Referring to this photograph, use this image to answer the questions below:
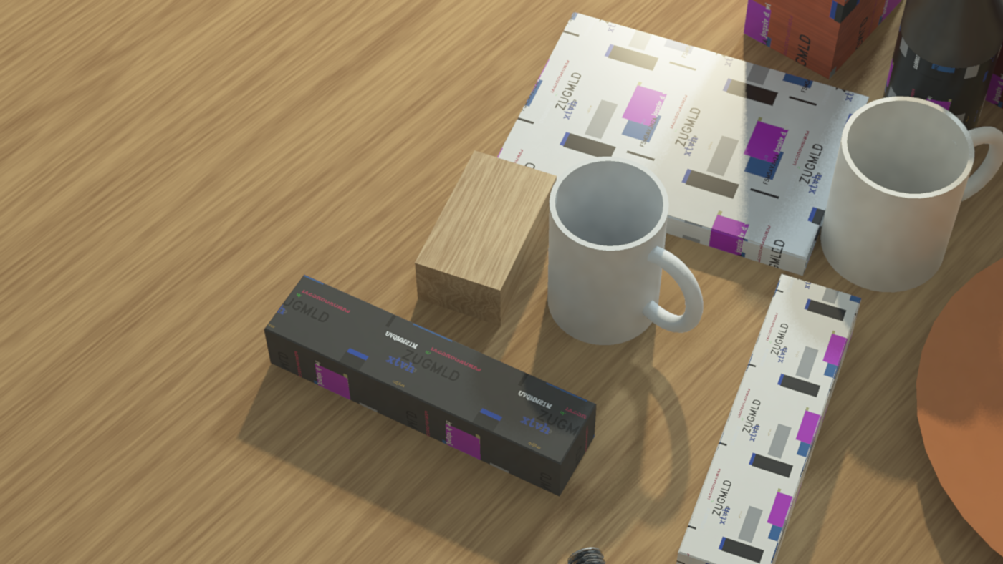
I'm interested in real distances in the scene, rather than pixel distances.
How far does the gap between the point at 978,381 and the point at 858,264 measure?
0.325 feet

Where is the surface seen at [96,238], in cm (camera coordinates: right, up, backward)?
(-25.0, 2.7, -115.1)

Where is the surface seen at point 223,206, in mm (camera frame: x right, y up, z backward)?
(-174, 47, -1165)

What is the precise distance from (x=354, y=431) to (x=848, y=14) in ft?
1.355

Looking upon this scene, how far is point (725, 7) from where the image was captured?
4.135ft

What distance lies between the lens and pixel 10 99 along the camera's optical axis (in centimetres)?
121.7

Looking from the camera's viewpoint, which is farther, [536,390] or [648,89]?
[648,89]

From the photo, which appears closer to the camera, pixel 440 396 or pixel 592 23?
pixel 440 396

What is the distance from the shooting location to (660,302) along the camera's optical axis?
1.120m

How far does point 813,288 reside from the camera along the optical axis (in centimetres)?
107.6

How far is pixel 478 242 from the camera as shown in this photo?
3.612ft

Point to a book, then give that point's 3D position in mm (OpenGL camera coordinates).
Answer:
(693, 134), at (121, 93, -1173)

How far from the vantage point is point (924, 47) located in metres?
1.102

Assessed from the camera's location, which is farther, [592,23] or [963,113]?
[592,23]

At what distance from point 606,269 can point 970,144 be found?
8.83 inches

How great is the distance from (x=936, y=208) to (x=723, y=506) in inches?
8.54

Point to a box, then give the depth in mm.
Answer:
[432,384], 1043 mm

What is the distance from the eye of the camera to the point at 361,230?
115.3 cm

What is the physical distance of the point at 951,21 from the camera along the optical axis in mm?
1086
